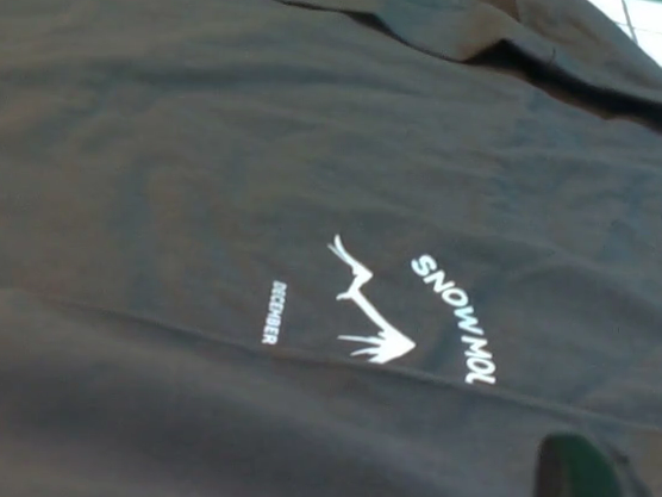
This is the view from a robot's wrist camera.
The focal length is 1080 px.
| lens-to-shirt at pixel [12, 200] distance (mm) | 354 |
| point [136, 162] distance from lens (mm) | 388 |
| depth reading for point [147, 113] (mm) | 413 |
